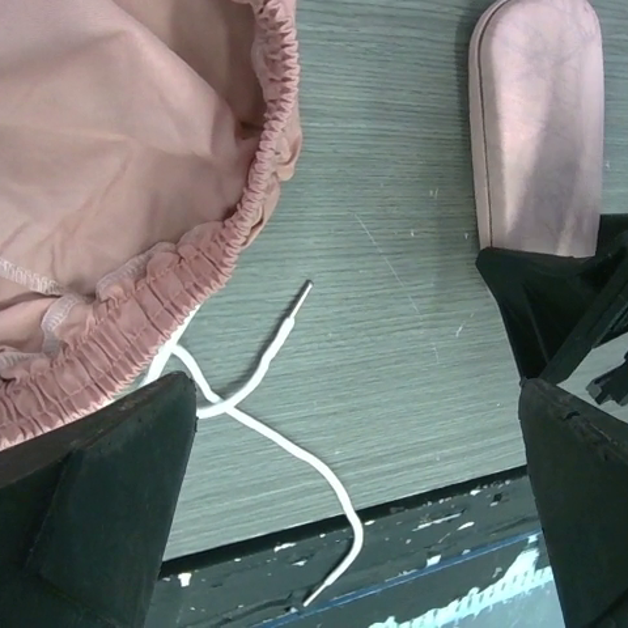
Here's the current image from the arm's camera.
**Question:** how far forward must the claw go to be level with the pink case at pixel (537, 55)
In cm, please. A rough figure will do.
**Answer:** 18

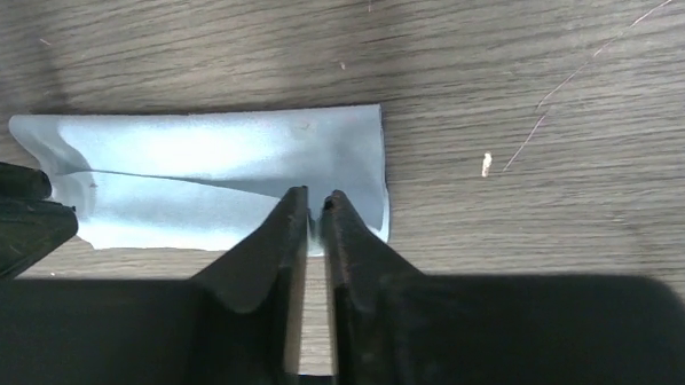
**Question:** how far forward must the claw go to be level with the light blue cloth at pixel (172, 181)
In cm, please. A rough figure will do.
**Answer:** 2

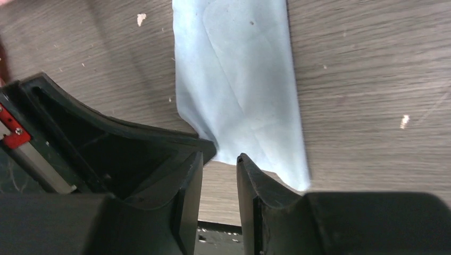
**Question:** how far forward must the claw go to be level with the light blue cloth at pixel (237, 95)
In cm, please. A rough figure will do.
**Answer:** 4

